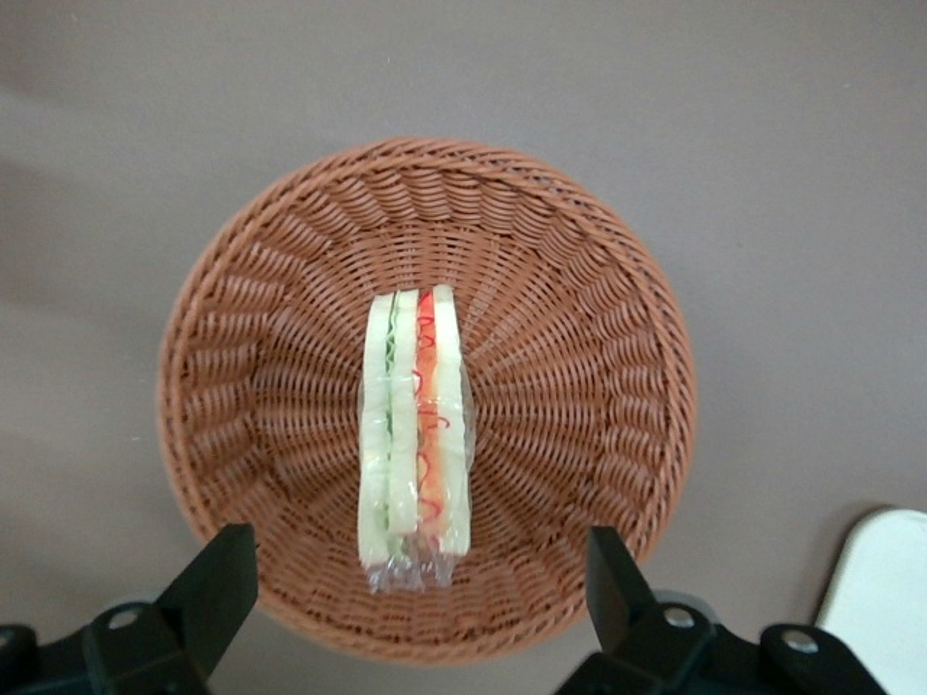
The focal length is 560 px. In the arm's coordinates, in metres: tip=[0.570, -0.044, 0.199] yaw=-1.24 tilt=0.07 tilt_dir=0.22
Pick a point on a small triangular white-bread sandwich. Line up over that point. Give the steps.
Small triangular white-bread sandwich: pixel (409, 446)
Where the gripper would land: (438, 448)
Offset right in the image ~ -0.013 m
Offset up in the image ~ 0.001 m
Image right, in the arm's axes = (cos(yaw), sin(yaw)) = (cos(-1.24), sin(-1.24)) = (0.325, -0.946)
Image up, in the arm's axes = (-sin(yaw), cos(yaw)) = (0.946, 0.325)
Move = offset right * image right + offset up * image up = -0.013 * (0.325, -0.946) + 0.001 * (0.946, 0.325) = (-0.003, 0.013) m
New position = tip + move = (0.570, -0.044) + (-0.003, 0.013) = (0.567, -0.031) m
Length of the move = sqrt((-0.003)**2 + 0.013**2) = 0.013 m
Already lined up (within 0.02 m)? 0.013 < 0.02, so yes
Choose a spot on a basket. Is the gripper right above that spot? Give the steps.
Basket: pixel (581, 378)
Where the gripper would land: (438, 448)
Offset right in the image ~ 0.084 m
Offset up in the image ~ 0.020 m
Image right, in the arm's axes = (cos(yaw), sin(yaw)) = (cos(-1.24), sin(-1.24)) = (0.325, -0.946)
Image up, in the arm's axes = (-sin(yaw), cos(yaw)) = (0.946, 0.325)
Move = offset right * image right + offset up * image up = 0.084 * (0.325, -0.946) + 0.020 * (0.946, 0.325) = (0.046, -0.073) m
New position = tip + move = (0.570, -0.044) + (0.046, -0.073) = (0.616, -0.117) m
Length of the move = sqrt(0.046**2 + (-0.073)**2) = 0.086 m
Lined up (within 0.02 m)? 0.086 >= 0.02, so no
